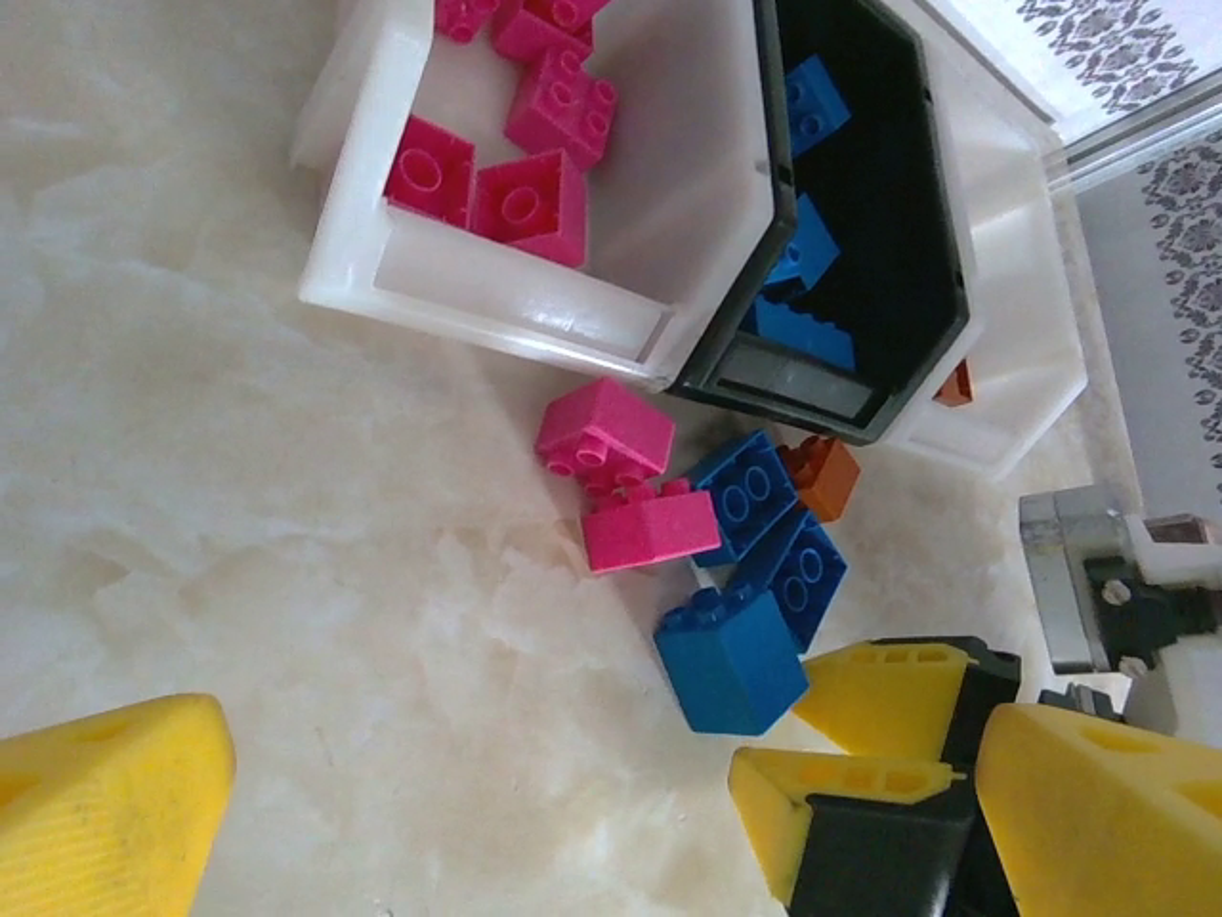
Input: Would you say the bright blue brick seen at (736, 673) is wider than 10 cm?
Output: Nope.
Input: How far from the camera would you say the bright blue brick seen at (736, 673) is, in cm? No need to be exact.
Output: 25 cm.
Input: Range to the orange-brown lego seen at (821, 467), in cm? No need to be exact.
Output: 30 cm.
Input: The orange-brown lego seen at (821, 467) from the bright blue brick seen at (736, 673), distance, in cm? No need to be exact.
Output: 9 cm.
